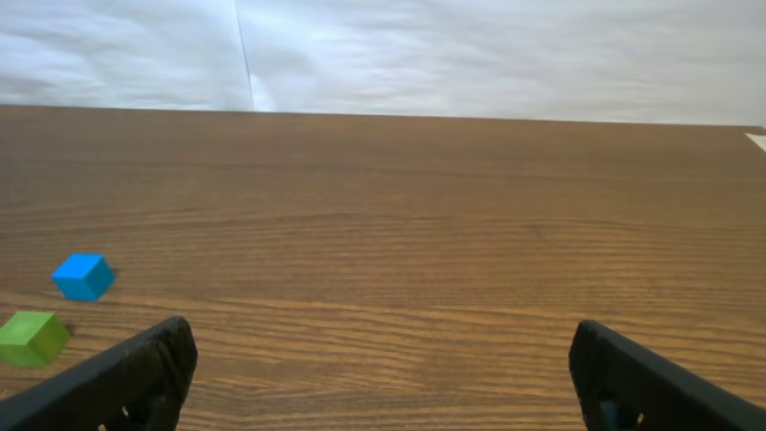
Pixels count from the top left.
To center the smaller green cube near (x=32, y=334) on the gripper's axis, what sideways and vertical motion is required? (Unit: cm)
Go 23.3 centimetres to the left and 11.6 centimetres down.
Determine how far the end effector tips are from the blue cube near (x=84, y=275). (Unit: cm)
30.7 centimetres away.
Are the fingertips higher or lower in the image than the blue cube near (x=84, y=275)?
The fingertips are lower in the image.
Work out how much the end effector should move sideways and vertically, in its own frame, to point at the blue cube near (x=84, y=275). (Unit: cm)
The alignment correction needed for the blue cube near (x=84, y=275) in the gripper's frame is 23.3 centimetres to the left and 10.7 centimetres down.
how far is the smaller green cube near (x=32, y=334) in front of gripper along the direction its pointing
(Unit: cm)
It's 11.4 centimetres.
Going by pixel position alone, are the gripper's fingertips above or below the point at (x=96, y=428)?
In the image, the gripper's fingertips are above the point at (x=96, y=428).
